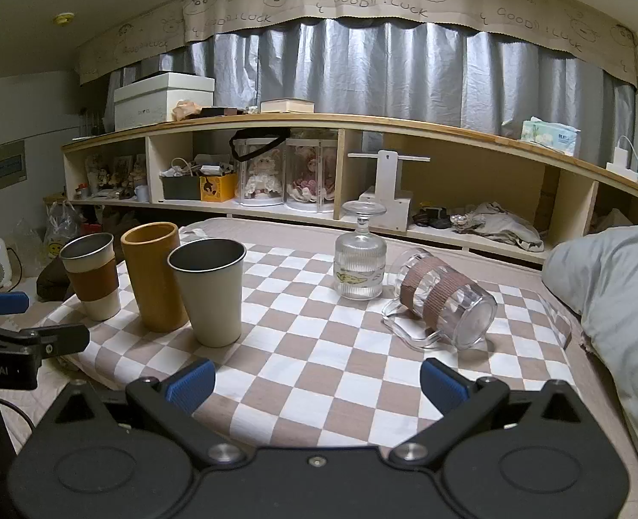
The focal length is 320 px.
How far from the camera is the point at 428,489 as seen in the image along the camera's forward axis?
4.2 centimetres

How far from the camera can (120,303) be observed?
39.1 centimetres

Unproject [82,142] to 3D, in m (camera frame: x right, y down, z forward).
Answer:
(-1.035, -0.538, 1.057)

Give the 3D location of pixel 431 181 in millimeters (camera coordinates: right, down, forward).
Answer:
(355, -252, 956)

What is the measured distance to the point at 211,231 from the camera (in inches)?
30.35

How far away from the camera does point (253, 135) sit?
0.924m

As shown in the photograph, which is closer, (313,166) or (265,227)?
(265,227)

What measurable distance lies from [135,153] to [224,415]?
4.808 feet

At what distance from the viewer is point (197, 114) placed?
2.982 feet

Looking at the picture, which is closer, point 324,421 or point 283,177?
point 324,421

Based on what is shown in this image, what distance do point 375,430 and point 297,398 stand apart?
7.8 cm

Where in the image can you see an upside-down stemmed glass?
[360, 258]

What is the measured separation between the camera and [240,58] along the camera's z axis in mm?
1070

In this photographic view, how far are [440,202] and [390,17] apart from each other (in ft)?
2.211

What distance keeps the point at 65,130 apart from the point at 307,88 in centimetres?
197.6

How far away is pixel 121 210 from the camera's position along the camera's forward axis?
112.4 cm

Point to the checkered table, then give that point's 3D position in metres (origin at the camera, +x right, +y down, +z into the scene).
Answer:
(313, 369), at (-0.006, 0.111, 0.310)

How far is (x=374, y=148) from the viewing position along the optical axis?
100.8cm

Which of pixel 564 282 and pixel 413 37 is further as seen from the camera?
pixel 413 37

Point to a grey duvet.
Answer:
(612,292)
